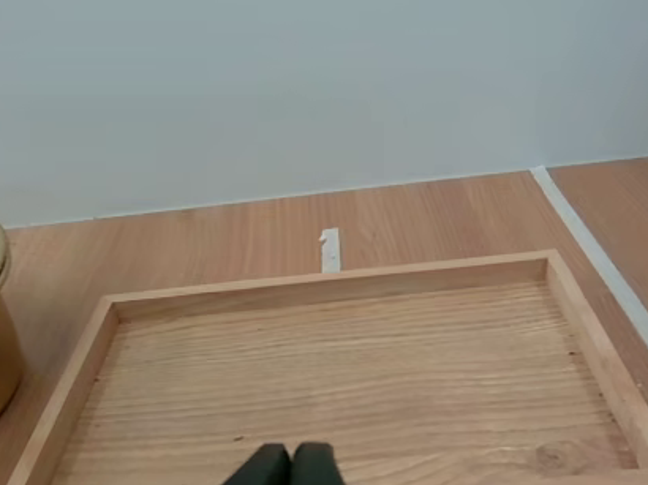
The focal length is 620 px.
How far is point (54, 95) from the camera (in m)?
0.425
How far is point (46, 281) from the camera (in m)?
0.415
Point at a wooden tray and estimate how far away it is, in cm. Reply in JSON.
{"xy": [476, 402], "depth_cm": 27.9}
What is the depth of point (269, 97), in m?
0.435
